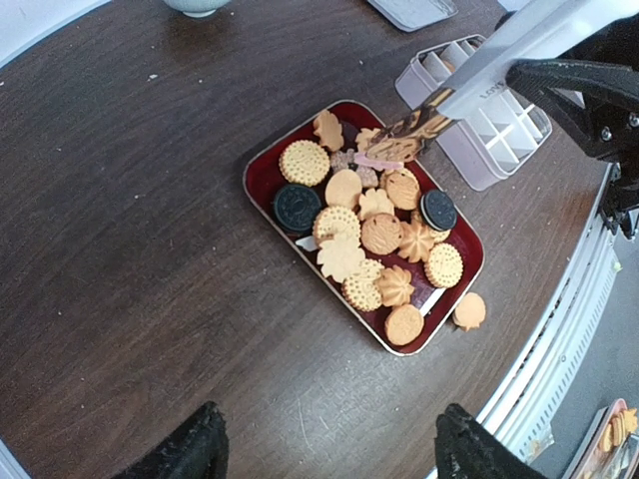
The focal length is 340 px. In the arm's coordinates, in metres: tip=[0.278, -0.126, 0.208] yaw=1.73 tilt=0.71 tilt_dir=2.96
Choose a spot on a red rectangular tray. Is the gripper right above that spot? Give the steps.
Red rectangular tray: at (263, 177)
Where the gripper would land: (268, 362)
Error right in the image ≈ -0.013 m
Error up in the image ≈ 0.168 m
Image right, in the arm's axes = (cos(yaw), sin(yaw)) = (cos(1.73), sin(1.73)) = (-0.159, 0.987)
Image up, in the arm's axes = (-sin(yaw), cos(yaw)) = (-0.987, -0.159)
Move = error right × image right + error up × image up = -0.013 × (-0.159, 0.987) + 0.168 × (-0.987, -0.159) = (-0.164, -0.040) m
Target = tip + move = (0.278, -0.126) + (-0.164, -0.040) = (0.114, -0.166) m
Length of the move = √((-0.164)² + (-0.040)²) = 0.169 m
Lined up (within 0.02 m)? 0.169 ≥ 0.02, so no
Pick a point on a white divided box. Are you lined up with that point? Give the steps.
White divided box: at (489, 145)
Where the gripper would land: (268, 362)
Error right in the image ≈ 0.242 m
Error up in the image ≈ 0.236 m
Image right, in the arm's axes = (cos(yaw), sin(yaw)) = (cos(1.73), sin(1.73)) = (-0.159, 0.987)
Image up, in the arm's axes = (-sin(yaw), cos(yaw)) = (-0.987, -0.159)
Move = error right × image right + error up × image up = 0.242 × (-0.159, 0.987) + 0.236 × (-0.987, -0.159) = (-0.271, 0.201) m
Target = tip + move = (0.278, -0.126) + (-0.271, 0.201) = (0.007, 0.075) m
Length of the move = √((-0.271)² + 0.201²) = 0.337 m
Lined up (within 0.02 m)? 0.337 ≥ 0.02, so no
